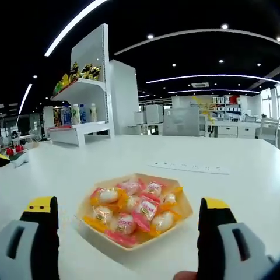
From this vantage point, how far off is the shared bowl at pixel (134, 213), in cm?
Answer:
Estimated at 15.9 cm.
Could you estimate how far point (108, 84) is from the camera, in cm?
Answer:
105.3 cm, roughly.
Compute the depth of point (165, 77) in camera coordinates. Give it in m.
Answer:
That's 4.735 m.
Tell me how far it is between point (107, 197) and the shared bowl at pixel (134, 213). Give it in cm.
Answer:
Straight line: 6.1 cm.
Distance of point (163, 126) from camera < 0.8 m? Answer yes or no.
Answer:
no
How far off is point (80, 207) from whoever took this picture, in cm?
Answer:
About 18.1 cm from the camera.
